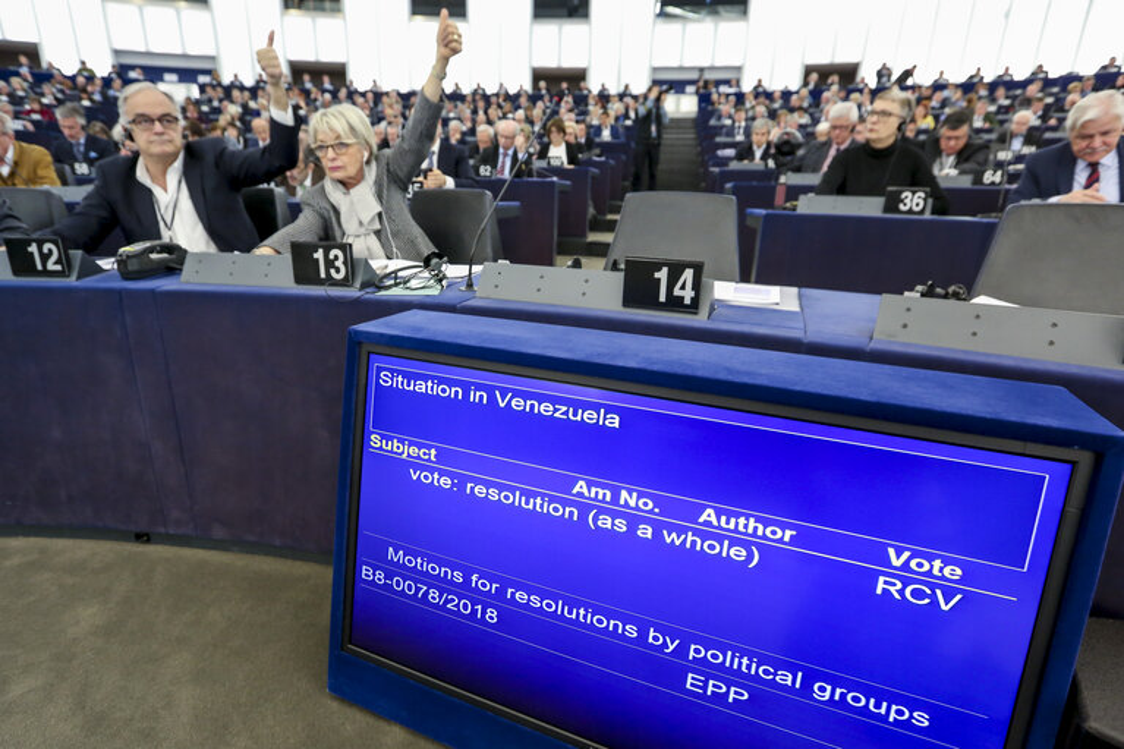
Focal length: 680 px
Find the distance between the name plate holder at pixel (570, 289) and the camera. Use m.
The name plate holder at pixel (570, 289) sits about 1.562 meters away.
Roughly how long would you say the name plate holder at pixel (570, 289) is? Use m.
Estimated 0.541 meters.
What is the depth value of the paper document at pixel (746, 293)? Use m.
Roughly 1.701 meters from the viewpoint.
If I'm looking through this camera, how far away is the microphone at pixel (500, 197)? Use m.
It's 1.715 meters away.
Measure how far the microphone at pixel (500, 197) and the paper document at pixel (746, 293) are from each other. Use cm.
About 66.7 centimeters.
